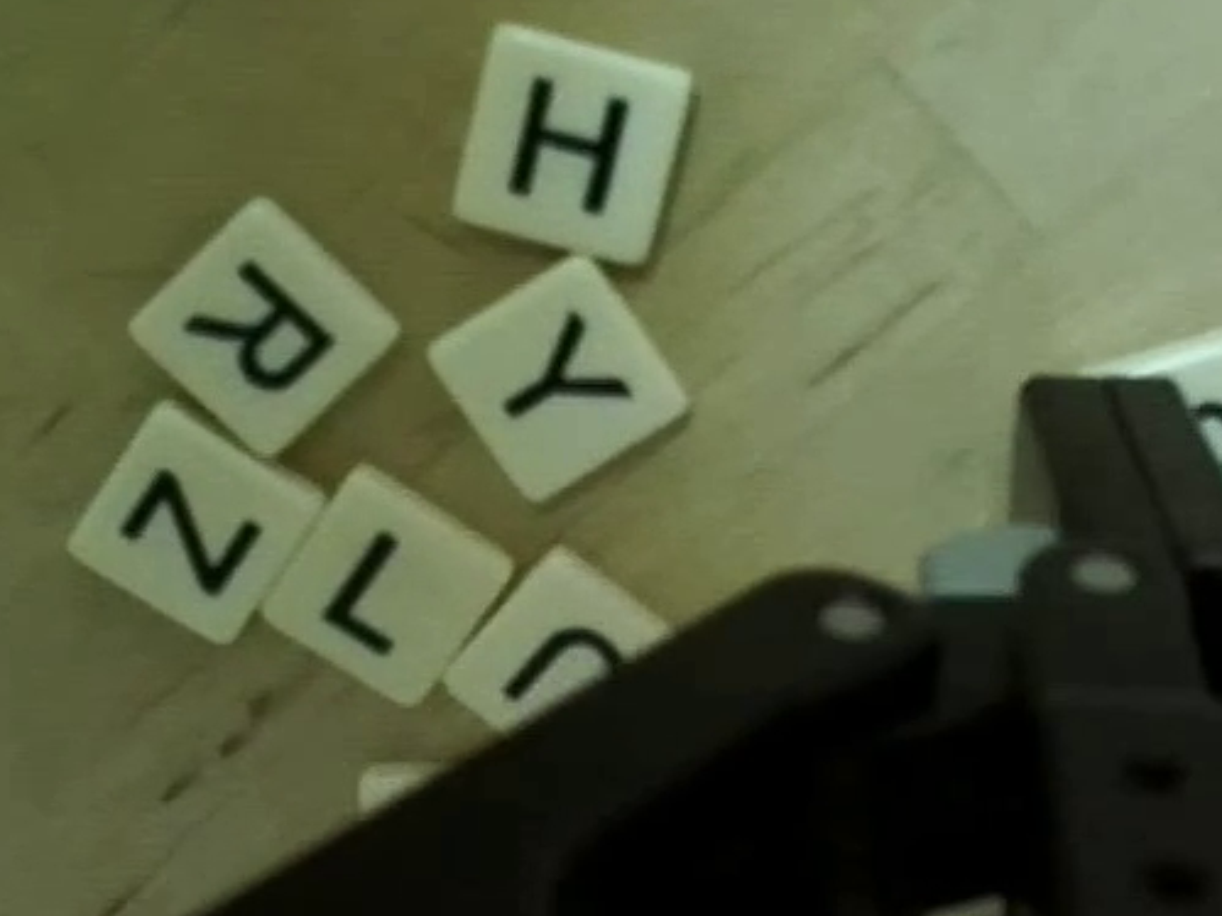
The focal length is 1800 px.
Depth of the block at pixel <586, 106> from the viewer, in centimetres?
~16.4 cm

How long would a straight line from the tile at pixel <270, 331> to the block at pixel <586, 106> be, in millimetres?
~37 mm

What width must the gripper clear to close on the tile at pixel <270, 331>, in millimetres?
~18 mm

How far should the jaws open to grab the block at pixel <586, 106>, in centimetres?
~1.9 cm

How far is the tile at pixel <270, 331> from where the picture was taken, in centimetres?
~16.9 cm

